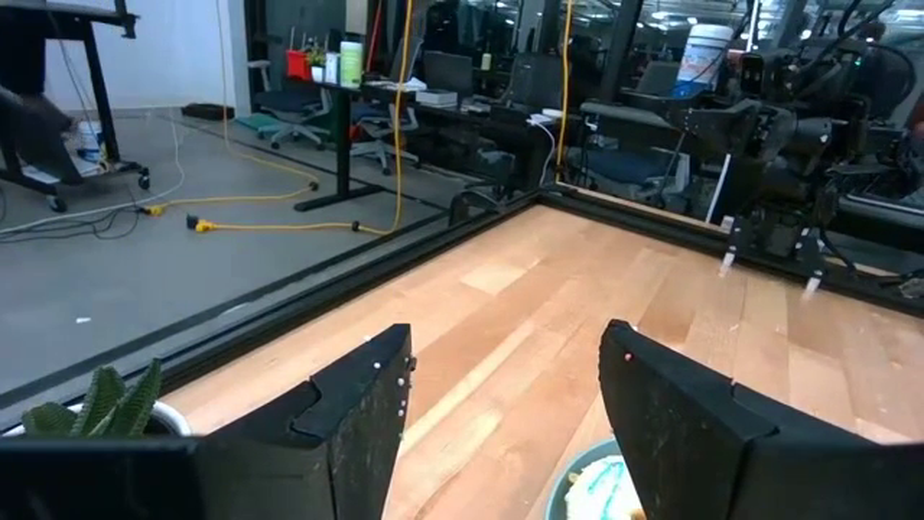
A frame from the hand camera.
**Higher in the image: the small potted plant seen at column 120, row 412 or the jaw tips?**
the jaw tips

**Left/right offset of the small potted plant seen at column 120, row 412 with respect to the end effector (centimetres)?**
left: 14.2 centimetres

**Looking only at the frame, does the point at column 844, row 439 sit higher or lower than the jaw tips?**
lower

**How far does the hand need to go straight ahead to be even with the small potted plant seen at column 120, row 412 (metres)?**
0.050 metres

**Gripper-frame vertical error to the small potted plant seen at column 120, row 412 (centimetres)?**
down: 5.8 centimetres

